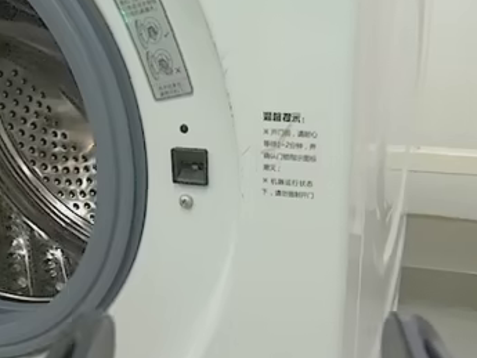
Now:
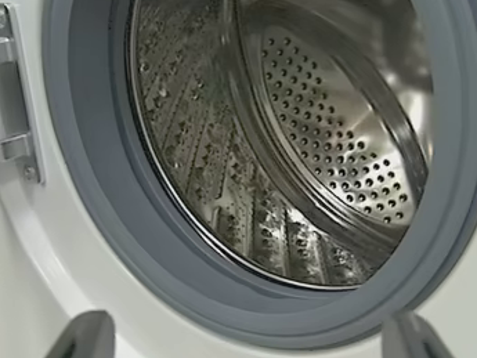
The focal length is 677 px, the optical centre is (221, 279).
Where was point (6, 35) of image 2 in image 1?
out of view
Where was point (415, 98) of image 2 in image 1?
hidden
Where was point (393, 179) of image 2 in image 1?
hidden
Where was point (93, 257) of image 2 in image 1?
out of view
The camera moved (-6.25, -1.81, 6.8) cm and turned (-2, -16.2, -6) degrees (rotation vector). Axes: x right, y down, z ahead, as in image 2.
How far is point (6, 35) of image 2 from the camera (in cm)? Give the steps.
Match in image 1: out of view, so can't triangulate
Depth ≈ 53.4 cm
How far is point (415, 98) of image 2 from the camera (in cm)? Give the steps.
Match in image 1: hidden, so can't triangulate
Depth ≈ 72.2 cm
